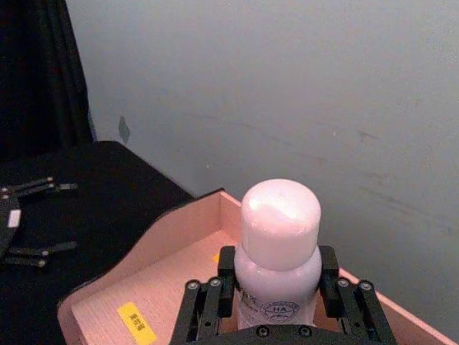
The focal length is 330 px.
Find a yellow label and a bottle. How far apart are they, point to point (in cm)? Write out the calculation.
Yellow label: at (133, 319), depth ≈ 28.4 cm
Bottle: at (277, 255), depth ≈ 13.0 cm
Difference across the image ≈ 15.8 cm
Depth difference = 28.4 - 13.0 = 15.4 cm
Straight-line distance = √(difference across the image² + depth difference²) = √(15.8² + 15.4²) = 22.1 cm
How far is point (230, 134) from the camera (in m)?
0.489
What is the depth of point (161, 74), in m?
0.582
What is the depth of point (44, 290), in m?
0.409
